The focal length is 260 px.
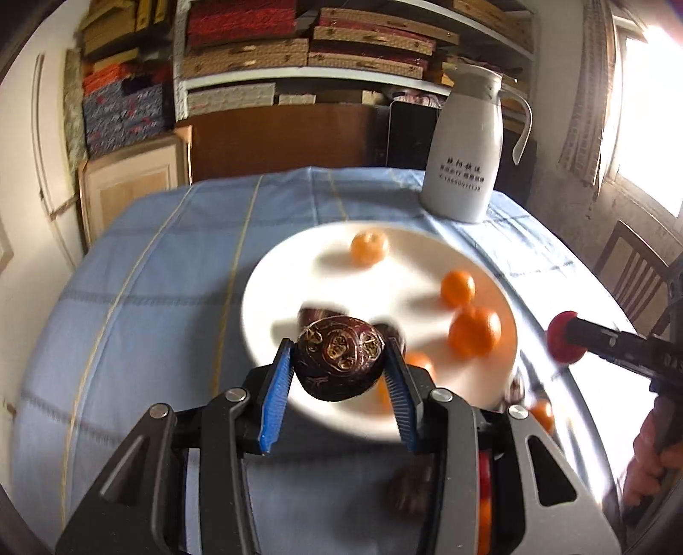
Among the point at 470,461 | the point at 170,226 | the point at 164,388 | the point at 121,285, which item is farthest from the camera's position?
the point at 170,226

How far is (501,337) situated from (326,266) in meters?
0.198

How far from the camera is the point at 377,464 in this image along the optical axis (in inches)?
5.77

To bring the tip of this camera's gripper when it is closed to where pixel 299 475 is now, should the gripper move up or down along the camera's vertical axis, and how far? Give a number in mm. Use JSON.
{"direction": "down", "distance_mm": 94}

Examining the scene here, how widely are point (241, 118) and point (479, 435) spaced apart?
1199 mm

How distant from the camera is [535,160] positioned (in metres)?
1.088

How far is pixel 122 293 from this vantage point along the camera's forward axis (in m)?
0.245

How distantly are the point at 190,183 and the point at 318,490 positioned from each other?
1.163 metres

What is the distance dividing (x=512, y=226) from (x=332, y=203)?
0.369m

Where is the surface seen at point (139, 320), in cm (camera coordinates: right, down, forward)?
(-21.2, 4.2, 22.1)

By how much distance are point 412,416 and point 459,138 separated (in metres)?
0.444

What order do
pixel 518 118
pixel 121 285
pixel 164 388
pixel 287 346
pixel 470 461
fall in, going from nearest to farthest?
pixel 470 461, pixel 287 346, pixel 164 388, pixel 121 285, pixel 518 118

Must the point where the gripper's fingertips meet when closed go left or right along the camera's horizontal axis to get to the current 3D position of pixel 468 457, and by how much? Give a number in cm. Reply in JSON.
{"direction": "right", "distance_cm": 3.2}

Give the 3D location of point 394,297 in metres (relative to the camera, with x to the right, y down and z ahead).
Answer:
(0.058, 0.017, 0.268)

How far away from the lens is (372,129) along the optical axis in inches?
40.78

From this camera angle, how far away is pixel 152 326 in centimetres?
21.8

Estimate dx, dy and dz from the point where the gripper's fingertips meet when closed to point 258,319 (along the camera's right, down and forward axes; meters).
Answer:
(-0.065, -0.004, 0.077)

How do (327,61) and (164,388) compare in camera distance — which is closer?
(164,388)

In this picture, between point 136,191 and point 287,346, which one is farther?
point 136,191

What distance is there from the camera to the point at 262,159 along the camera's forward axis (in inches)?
39.94

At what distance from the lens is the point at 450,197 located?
0.421 metres

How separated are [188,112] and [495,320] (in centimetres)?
127.6

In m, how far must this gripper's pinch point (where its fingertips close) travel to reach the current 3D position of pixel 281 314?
0.114

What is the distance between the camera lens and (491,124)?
1.089 ft

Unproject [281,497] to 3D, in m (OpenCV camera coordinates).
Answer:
(-0.036, 0.140, 0.125)

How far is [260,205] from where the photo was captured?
16.91 inches

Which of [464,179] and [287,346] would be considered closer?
[287,346]
